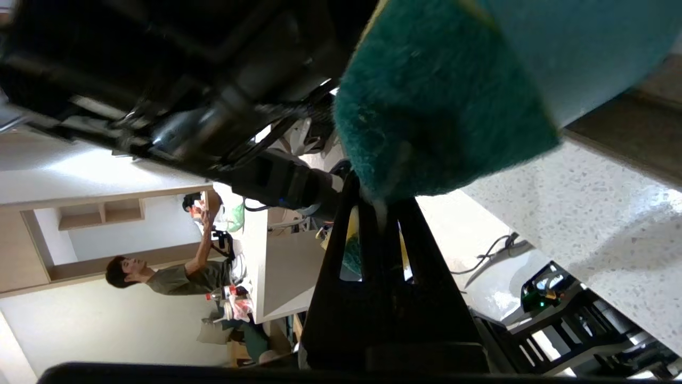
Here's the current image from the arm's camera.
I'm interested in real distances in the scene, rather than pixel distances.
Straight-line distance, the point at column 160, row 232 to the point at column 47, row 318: 1.65 m.
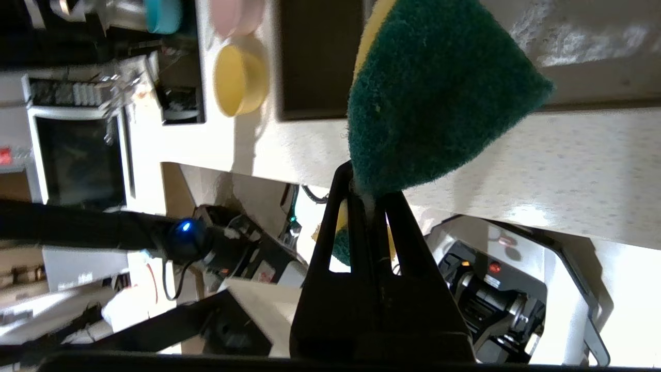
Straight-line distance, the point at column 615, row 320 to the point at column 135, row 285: 1.88 m.
